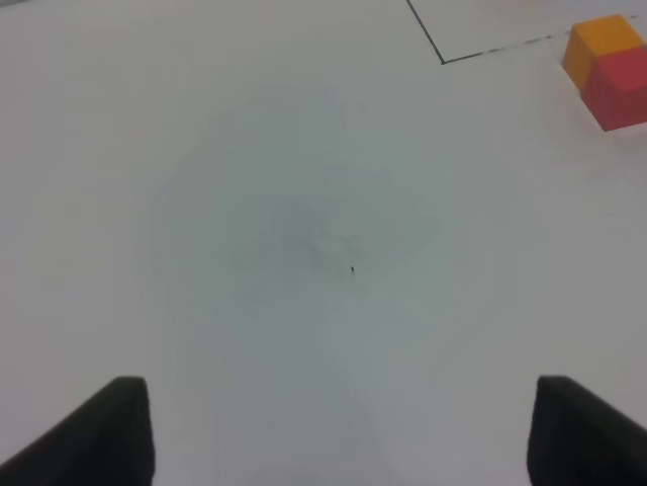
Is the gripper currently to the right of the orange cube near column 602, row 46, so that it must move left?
nope
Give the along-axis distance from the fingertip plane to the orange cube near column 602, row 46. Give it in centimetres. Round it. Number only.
39
